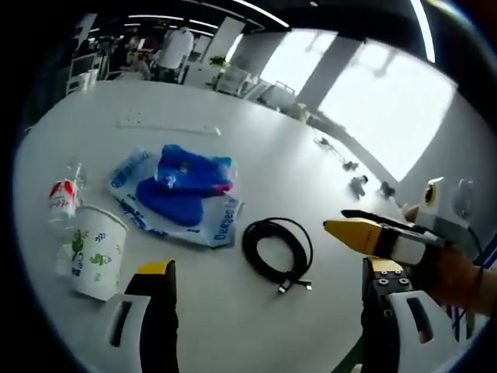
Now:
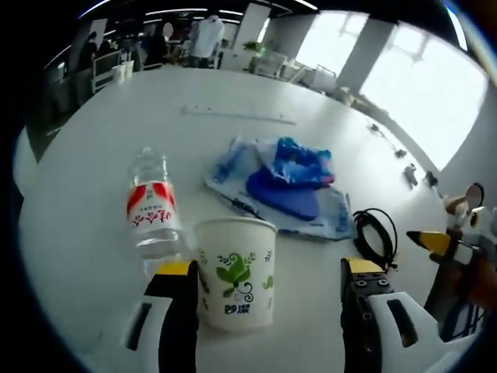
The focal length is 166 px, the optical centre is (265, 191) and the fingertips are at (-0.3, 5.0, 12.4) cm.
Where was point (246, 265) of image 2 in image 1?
[81, 239]
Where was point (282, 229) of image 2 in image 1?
[152, 230]
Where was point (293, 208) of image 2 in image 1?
[172, 213]
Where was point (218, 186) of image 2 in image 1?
[113, 189]
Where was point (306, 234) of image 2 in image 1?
[176, 237]
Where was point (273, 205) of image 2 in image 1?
[154, 208]
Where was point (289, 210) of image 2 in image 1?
[167, 214]
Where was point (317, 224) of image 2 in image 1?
[194, 230]
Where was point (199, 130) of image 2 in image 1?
[122, 141]
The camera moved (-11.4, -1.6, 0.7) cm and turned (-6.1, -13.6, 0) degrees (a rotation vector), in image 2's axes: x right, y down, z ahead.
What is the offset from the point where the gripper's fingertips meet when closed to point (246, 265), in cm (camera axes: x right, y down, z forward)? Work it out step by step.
In image 1: (81, 239)
Lens distortion: too large to triangulate
Depth ≈ 9.9 cm
Right of the camera ≈ -1.2 cm
Down from the camera ≈ 4.8 cm
Offset = (right, down, depth) − fingertips = (-1.2, 4.8, 9.9) − (-0.3, 5.0, 12.4) = (-0.9, -0.2, -2.5) cm
Would the fingertips close on that exact spot? maybe
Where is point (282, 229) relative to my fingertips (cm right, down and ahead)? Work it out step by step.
In image 1: (152, 230)
Lens distortion: too large to triangulate
Depth ≈ 19.1 cm
Right of the camera = (x − centre x) × depth ÷ focal length = (282 − 265) × 19.1 ÷ 166 = 2.0 cm
Down from the camera = (y − centre y) × depth ÷ focal length = (229 − 191) × 19.1 ÷ 166 = 4.4 cm
Offset = (right, down, depth) − fingertips = (2.0, 4.4, 19.1) − (-0.3, 5.0, 12.4) = (2.3, -0.6, 6.7) cm
Would the fingertips close on that exact spot? no
